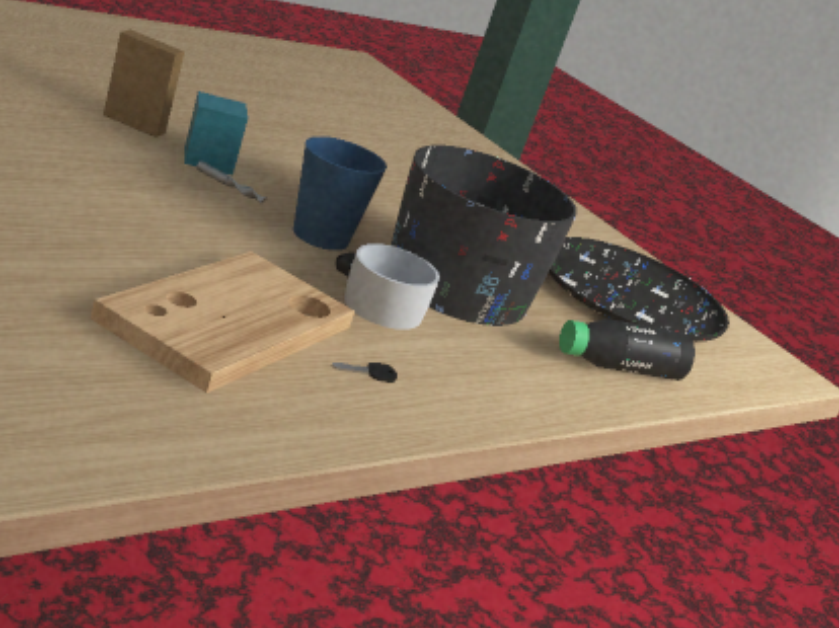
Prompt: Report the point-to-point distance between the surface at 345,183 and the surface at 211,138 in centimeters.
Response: ~18.1 centimeters.

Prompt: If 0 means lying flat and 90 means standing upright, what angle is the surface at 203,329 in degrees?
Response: ~0 degrees.

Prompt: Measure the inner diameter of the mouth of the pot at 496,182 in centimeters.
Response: ~15.0 centimeters.

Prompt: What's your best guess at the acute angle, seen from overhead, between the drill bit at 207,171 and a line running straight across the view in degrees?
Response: ~29 degrees.

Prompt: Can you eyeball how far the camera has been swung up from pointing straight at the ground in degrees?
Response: ~65 degrees.

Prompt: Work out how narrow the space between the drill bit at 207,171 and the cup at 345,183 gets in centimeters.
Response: ~4.1 centimeters.

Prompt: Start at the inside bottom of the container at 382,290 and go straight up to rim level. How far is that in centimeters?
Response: ~3.7 centimeters.

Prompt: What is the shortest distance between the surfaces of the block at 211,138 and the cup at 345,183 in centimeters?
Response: ~9.4 centimeters.

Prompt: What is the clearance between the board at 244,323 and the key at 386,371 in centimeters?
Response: ~2.7 centimeters.

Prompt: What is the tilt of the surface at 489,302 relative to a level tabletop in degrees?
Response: ~84 degrees.

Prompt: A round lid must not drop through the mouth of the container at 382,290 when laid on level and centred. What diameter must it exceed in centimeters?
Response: ~6.8 centimeters.

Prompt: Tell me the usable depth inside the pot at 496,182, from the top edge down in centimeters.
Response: ~10.3 centimeters.

